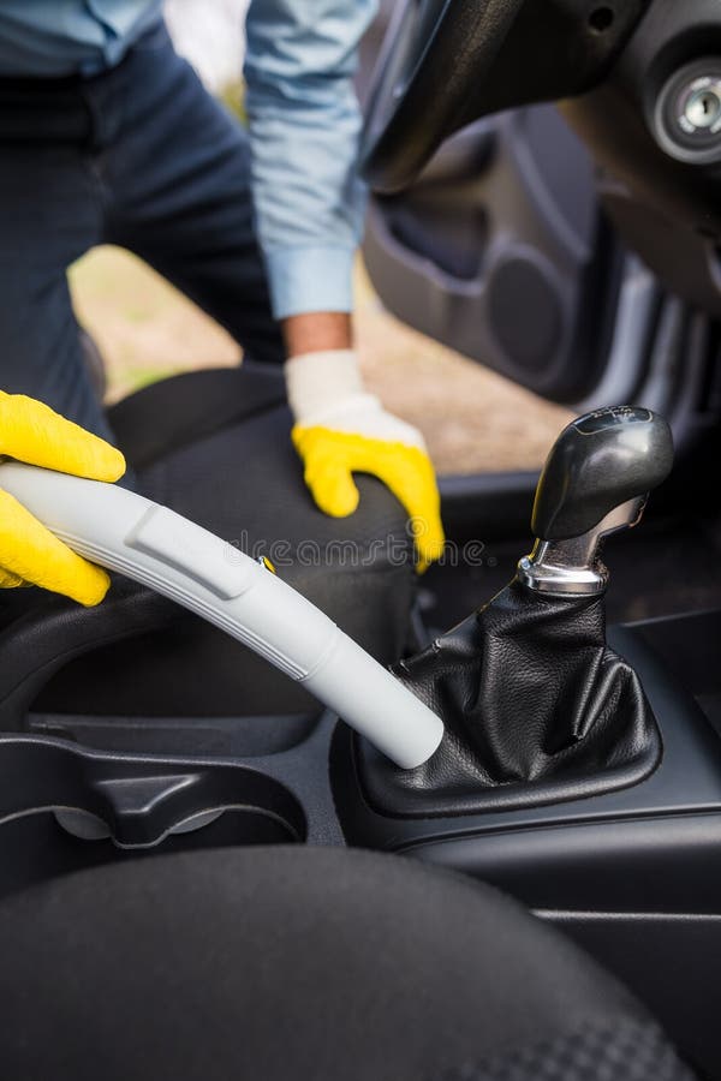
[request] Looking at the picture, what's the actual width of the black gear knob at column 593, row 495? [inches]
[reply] 2.1
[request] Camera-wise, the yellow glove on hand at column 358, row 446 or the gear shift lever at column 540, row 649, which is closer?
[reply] gear shift lever
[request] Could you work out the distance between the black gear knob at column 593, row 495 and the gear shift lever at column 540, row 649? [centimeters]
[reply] 9.1
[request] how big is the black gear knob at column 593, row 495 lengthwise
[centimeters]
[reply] 10.2
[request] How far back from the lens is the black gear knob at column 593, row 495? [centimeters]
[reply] 75.1
